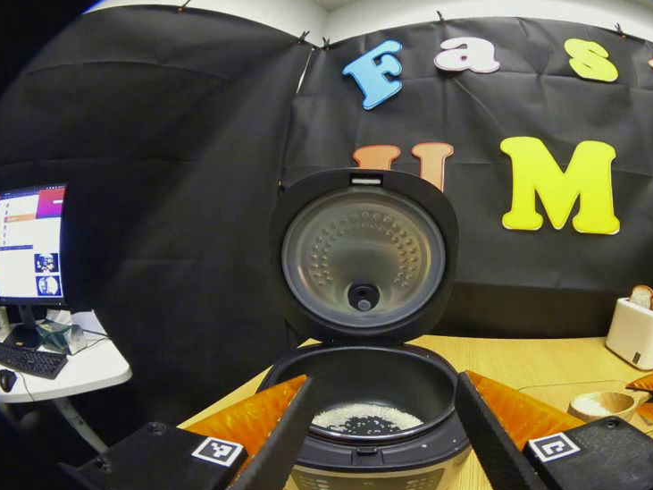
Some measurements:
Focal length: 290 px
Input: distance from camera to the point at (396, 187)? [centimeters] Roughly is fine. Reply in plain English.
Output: The point at (396, 187) appears at a camera distance of 28 cm.
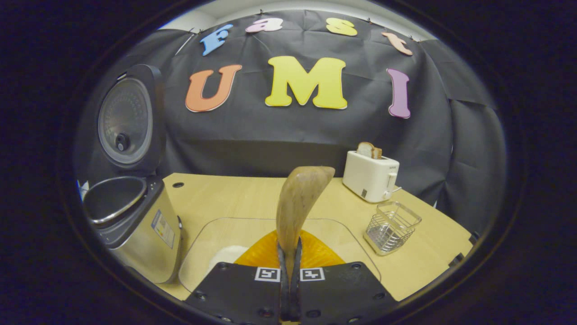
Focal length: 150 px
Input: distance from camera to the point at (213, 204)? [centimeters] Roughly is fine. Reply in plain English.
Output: The point at (213, 204) appears at a camera distance of 42 cm.
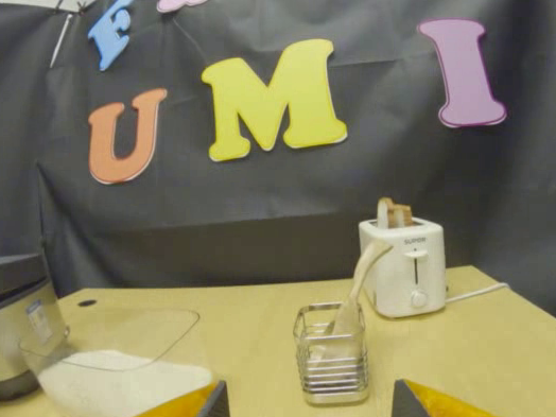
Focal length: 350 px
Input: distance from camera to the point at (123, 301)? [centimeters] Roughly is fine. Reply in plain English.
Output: The point at (123, 301) appears at a camera distance of 83 cm.
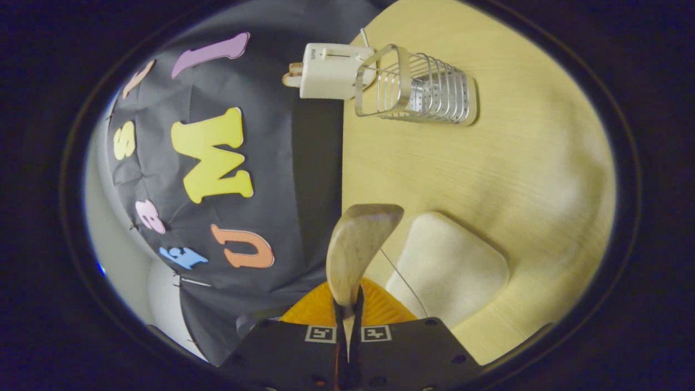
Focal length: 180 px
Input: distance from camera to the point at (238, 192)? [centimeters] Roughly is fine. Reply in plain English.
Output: The point at (238, 192) appears at a camera distance of 59 cm.
